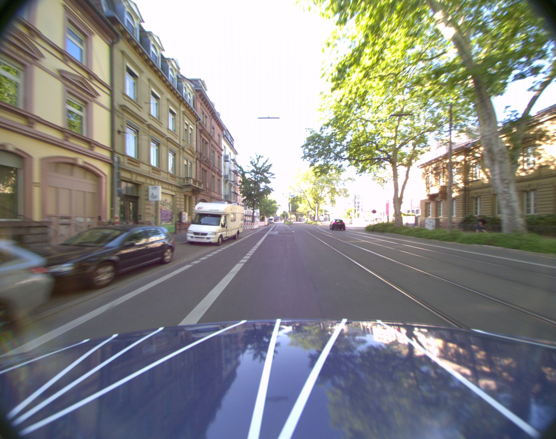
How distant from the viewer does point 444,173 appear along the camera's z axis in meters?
27.1

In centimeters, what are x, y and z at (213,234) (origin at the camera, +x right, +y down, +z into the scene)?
(-389, 78, 1154)

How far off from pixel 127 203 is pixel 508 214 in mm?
22240

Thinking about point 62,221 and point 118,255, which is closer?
point 118,255

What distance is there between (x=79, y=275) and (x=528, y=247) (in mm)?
16045

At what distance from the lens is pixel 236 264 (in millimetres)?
7509

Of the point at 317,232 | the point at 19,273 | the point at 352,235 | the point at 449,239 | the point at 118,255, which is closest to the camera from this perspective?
the point at 19,273

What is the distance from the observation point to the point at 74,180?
32.1ft

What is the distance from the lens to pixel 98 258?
179 inches

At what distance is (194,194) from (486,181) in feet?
107

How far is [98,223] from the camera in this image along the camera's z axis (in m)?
10.9

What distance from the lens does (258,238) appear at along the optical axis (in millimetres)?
17058

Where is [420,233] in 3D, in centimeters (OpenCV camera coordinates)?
(1165, 99, 1606)

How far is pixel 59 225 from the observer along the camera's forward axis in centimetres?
918

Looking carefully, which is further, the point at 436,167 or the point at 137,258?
the point at 436,167

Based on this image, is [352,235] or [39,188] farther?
[352,235]

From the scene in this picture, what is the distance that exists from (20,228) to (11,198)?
1468mm

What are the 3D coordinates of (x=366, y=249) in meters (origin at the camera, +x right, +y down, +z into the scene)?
(4.40, 1.42, 9.85)

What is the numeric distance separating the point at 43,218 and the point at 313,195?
5772cm

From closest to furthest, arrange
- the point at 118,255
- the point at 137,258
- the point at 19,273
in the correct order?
the point at 19,273
the point at 118,255
the point at 137,258

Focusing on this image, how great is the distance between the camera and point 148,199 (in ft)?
46.8

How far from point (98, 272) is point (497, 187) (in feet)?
56.7

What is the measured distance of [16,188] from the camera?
25.4ft
